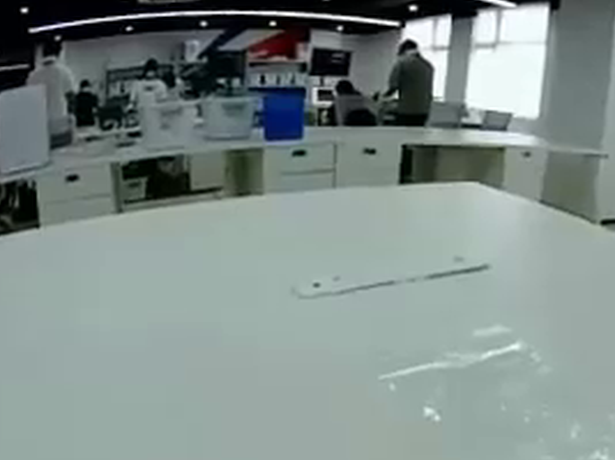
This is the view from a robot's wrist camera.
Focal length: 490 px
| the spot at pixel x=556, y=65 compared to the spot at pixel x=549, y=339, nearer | The spot at pixel x=549, y=339. |
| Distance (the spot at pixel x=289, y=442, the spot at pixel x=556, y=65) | 4.80 meters. |
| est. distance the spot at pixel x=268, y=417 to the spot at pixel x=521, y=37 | 6.14 meters. |
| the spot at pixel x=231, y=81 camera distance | 5.69 meters. |
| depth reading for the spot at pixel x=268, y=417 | 0.38 meters. |
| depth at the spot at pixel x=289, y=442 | 0.34 meters. |
